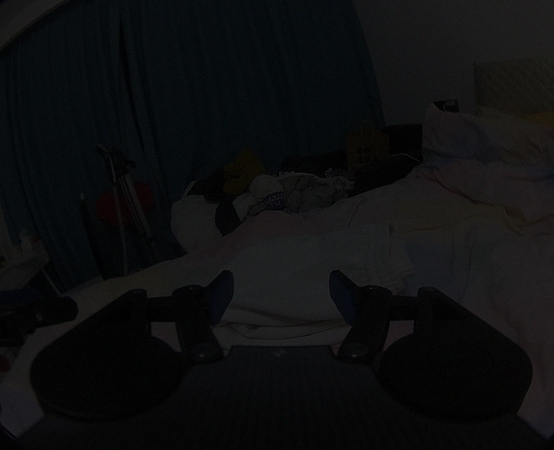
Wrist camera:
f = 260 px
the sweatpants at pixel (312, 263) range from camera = 0.44 m
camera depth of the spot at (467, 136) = 0.76 m
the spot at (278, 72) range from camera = 1.55 m
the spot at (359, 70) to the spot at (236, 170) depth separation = 0.34 m
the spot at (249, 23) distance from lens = 1.39 m
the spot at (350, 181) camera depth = 1.53 m
